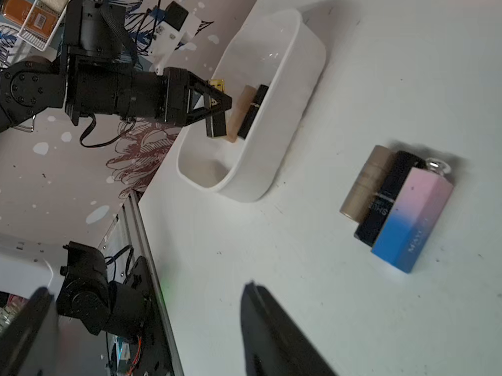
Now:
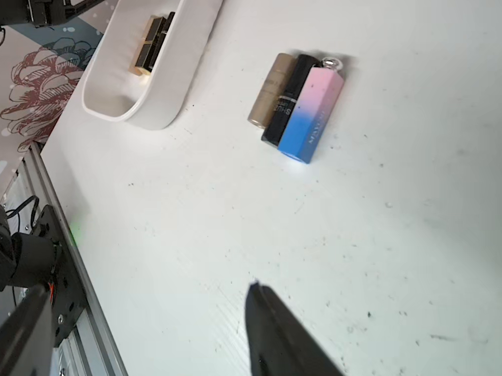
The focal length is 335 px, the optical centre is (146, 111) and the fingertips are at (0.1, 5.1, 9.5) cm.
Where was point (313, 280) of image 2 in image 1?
out of view
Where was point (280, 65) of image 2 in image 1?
[377, 158]
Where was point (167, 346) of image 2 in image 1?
out of view
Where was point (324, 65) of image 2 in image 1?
[428, 167]
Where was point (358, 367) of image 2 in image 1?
out of view
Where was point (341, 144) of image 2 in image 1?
[449, 259]
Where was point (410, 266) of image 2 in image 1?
out of view
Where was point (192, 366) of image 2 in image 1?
out of view
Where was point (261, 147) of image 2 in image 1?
[354, 244]
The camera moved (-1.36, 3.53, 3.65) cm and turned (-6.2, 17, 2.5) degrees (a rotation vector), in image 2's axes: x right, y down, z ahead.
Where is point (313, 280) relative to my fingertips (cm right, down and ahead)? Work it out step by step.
Match in image 1: out of view, so can't triangulate
Depth ≈ 23.3 cm
Right of the camera ≈ 11.6 cm
Down from the camera ≈ 11.0 cm
From the fingertips = (right, down, depth) − fingertips = (11.6, 11.0, 23.3) − (0.1, 5.1, 9.5) = (11.5, 5.9, 13.8) cm
Between the fingers? no
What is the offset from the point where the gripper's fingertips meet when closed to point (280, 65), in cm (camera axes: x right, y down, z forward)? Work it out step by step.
Match in image 1: (377, 158)
Lens distortion: small, but non-square pixels can throw off triangulation
Depth ≈ 29.8 cm
Right of the camera ≈ 11.8 cm
Down from the camera ≈ -3.8 cm
From the fingertips = (right, down, depth) − fingertips = (11.8, -3.8, 29.8) − (0.1, 5.1, 9.5) = (11.7, -8.9, 20.3) cm
Between the fingers? no
